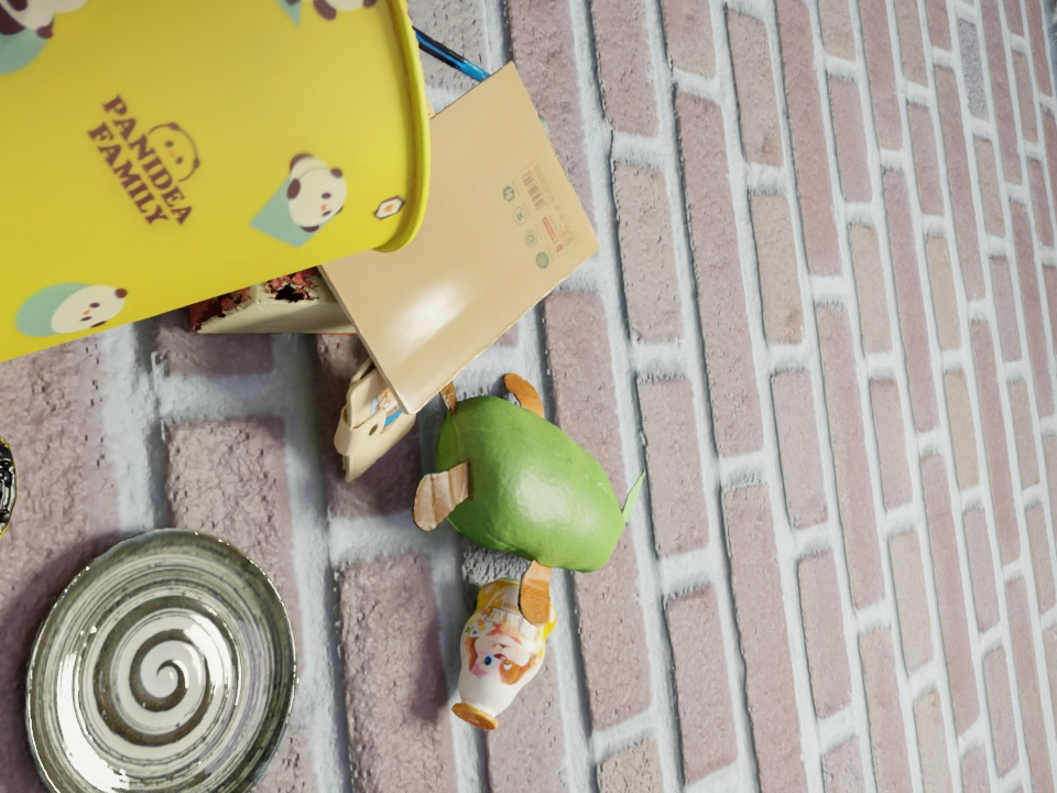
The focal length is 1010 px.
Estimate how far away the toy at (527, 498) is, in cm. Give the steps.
Edges: (441, 392), (621, 535)
True size ~ 17.5 cm
Size in pixels = sqrt((621 - 441)**2 + (535 - 392)**2) = 230 px
Depth = focal length * true size / size in pixels = 1010 * 17.5 / 230 = 76.8 cm
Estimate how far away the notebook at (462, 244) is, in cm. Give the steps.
Edges: (355, 327), (553, 148)
True size ~ 17.4 cm
Size in pixels = sqrt((553 - 355)**2 + (327 - 148)**2) = 267 px
Depth = focal length * true size / size in pixels = 1010 * 17.4 / 267 = 65.8 cm
